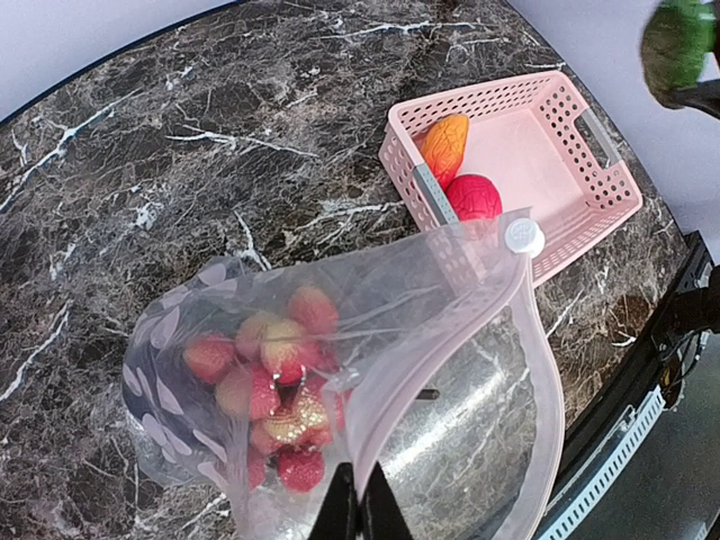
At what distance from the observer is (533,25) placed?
60.4 centimetres

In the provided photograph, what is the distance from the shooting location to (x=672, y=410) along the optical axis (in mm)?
424

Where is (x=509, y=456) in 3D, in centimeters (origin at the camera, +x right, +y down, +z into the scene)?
(17.2, 20.0, 36.3)

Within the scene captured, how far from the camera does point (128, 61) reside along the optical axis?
1.267 ft

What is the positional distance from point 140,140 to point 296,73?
7.89 inches

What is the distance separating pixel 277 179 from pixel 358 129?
0.369 feet

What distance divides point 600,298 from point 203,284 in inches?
18.87

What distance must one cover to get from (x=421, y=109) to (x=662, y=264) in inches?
18.75

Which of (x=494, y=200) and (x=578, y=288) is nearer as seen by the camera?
(x=494, y=200)

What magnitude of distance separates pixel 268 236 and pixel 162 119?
190mm

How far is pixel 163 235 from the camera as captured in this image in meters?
0.35

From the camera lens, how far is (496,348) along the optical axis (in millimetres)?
389

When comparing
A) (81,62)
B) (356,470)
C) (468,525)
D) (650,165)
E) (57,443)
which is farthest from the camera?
(650,165)

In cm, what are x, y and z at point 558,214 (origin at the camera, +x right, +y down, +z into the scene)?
(27.0, -7.5, 45.0)

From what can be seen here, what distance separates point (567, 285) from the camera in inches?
16.95

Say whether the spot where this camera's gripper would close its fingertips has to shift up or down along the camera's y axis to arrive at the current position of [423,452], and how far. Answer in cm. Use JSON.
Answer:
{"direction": "down", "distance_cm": 12.4}

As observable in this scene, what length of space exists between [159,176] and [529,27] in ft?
2.17

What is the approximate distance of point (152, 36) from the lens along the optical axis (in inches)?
16.06

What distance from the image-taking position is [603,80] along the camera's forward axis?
560mm

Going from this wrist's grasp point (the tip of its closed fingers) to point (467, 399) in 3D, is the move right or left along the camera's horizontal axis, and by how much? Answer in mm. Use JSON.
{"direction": "right", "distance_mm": 117}

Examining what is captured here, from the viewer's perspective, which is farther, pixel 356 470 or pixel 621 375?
pixel 621 375

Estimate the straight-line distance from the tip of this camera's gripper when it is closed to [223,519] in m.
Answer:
0.30

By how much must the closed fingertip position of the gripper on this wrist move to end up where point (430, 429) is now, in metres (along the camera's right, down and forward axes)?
(0.076, 0.101, 0.263)

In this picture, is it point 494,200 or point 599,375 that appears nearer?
point 494,200

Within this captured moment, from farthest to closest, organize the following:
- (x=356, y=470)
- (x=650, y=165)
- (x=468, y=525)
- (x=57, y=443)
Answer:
(x=650, y=165)
(x=468, y=525)
(x=57, y=443)
(x=356, y=470)

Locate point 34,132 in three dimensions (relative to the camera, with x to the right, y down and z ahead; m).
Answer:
(-0.388, -0.171, 0.341)

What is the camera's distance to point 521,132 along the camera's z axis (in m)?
0.47
